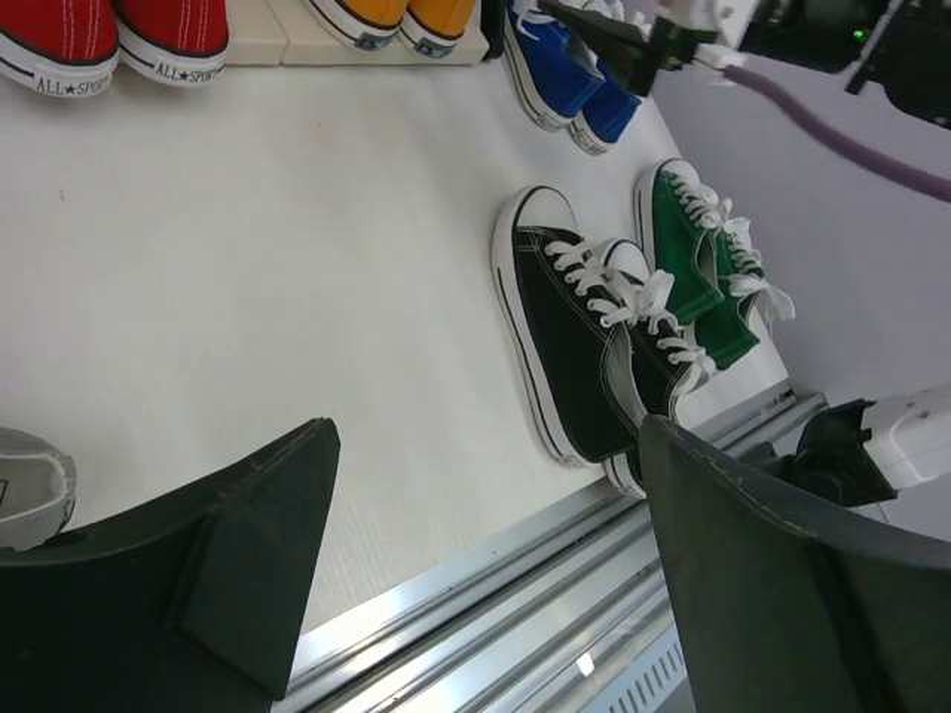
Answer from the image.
Q: In a mirrored copy of the camera image, which side of the orange shoe at (434, 23) would the red shoe at (57, 43) appear on: right or left?
A: left
B: right
A: B: right
Q: If the red shoe at (57, 43) were removed, would the number of items to the left of the gripper, from the camera's view, go down?
A: yes
B: no
A: A: yes
Q: Would sliding the grey shoe at (37, 476) rightward in the image start closing the horizontal gap to the orange shoe at (434, 23)?
A: no
B: yes
A: B: yes
Q: If a torch held at the camera lights two identical objects, which ends up lit more weakly, the grey shoe at (37, 476) or the orange shoe at (434, 23)?
A: the orange shoe
B: the grey shoe
A: A: the orange shoe
Q: Hit the grey shoe at (37, 476) from its left side, as seen in the image: would it move toward the picture's middle?
A: yes
B: no
A: A: yes
Q: If the gripper always grabs whichever remaining object is closest to the camera, would it grab the orange shoe at (434, 23) later than the grey shoe at (37, 476)?
A: no
B: yes
A: B: yes
